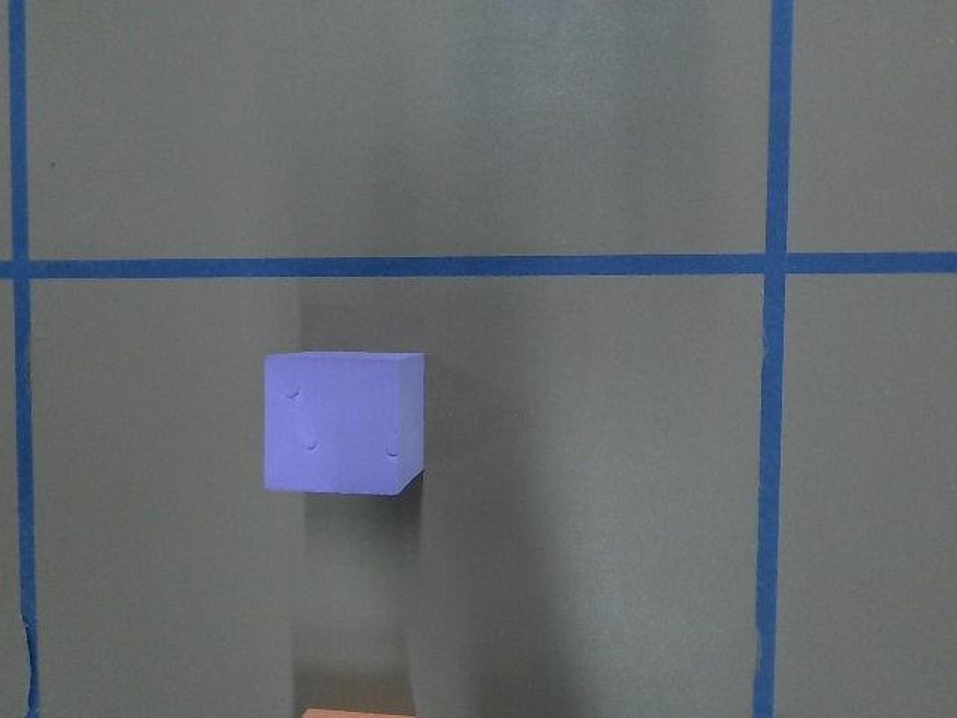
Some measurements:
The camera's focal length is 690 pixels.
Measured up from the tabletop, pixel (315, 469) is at 5.9 cm.
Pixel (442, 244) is 0.0 cm above the tabletop.
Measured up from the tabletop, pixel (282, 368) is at 5.9 cm.
